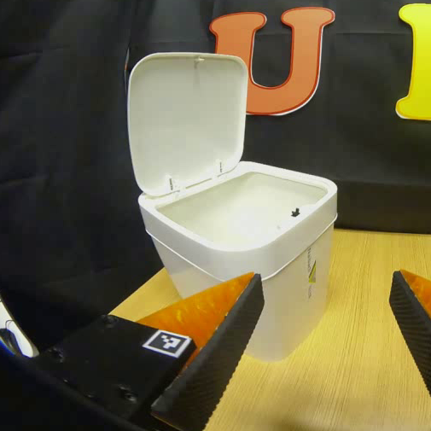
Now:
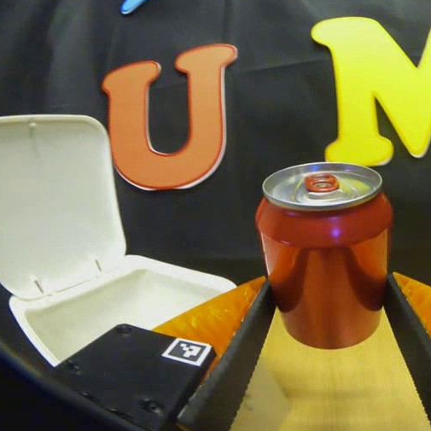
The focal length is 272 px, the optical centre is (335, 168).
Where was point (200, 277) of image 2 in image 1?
[305, 177]
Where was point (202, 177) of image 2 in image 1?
[294, 108]
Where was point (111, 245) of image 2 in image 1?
[233, 153]
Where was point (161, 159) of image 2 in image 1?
[262, 90]
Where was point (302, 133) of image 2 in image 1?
[380, 87]
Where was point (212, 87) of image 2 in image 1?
[312, 41]
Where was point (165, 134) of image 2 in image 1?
[267, 72]
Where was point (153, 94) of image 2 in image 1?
[258, 39]
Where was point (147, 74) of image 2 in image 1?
[254, 23]
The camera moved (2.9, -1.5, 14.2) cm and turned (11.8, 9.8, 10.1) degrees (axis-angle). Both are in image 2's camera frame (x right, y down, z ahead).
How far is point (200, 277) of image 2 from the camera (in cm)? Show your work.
Match in image 1: (305, 177)
Lens distortion: too large to triangulate
Depth ≈ 21.0 cm
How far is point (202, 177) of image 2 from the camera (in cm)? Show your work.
Match in image 1: (294, 108)
Lens distortion: too large to triangulate
Depth ≈ 43.9 cm
